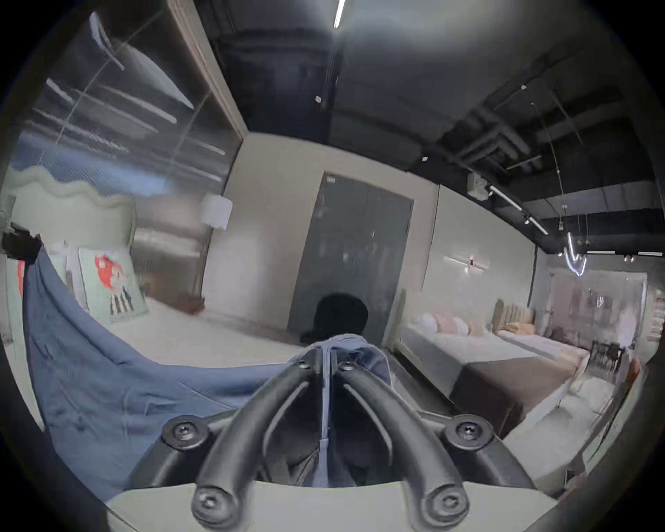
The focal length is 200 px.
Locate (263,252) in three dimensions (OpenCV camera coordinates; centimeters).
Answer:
(-94.8, -20.1, 258.0)

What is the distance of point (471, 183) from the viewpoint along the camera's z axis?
2.828 meters

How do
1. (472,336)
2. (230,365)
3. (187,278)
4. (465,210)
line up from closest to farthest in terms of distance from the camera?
(230,365)
(187,278)
(472,336)
(465,210)

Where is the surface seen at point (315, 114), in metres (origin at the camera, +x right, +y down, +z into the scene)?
(-0.284, -2.477, 2.581)

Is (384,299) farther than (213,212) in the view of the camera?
Yes

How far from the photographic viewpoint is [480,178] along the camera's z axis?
2744 mm

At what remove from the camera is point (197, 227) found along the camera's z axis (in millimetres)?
2081

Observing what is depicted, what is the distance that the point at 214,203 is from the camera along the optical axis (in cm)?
172.1

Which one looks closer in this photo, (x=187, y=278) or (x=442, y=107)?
(x=442, y=107)

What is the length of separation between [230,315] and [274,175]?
2.111 meters

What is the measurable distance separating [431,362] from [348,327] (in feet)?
3.256

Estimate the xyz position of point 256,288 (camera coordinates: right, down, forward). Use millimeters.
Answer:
(-1049, 299, 2581)

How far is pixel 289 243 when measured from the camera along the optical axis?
2622 mm

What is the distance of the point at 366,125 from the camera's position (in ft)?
6.550

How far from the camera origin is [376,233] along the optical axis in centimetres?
277.4

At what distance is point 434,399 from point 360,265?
1945mm

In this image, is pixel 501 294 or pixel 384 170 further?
pixel 501 294

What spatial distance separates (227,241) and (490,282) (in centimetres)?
462.0

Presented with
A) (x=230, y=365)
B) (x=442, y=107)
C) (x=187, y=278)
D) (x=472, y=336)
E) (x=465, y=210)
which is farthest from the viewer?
(x=465, y=210)

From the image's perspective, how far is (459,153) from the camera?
255.3cm

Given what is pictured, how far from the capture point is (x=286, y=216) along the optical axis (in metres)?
2.606

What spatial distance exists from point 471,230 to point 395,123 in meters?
2.330

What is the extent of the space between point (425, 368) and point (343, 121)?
3.057 meters
